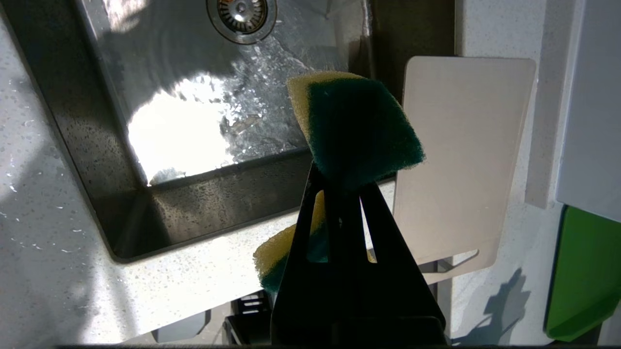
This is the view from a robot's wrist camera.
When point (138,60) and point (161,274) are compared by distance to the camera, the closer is point (161,274).
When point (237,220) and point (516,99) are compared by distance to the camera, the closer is point (237,220).
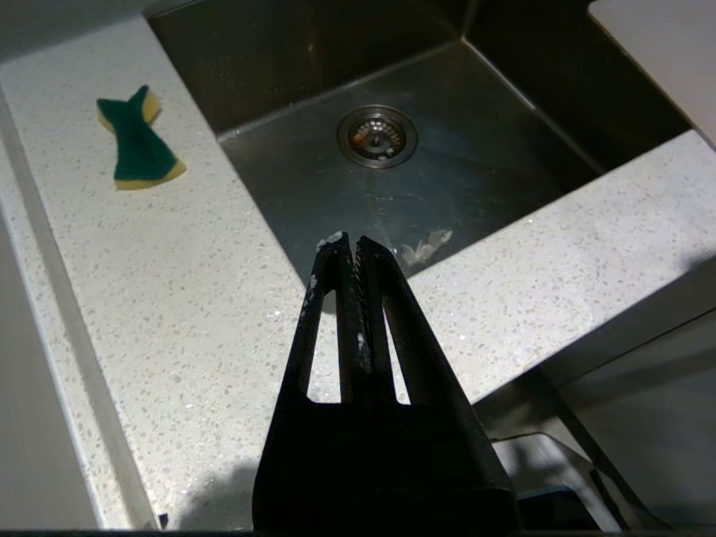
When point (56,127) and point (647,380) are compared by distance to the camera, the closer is point (56,127).
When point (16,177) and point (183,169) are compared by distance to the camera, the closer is point (16,177).
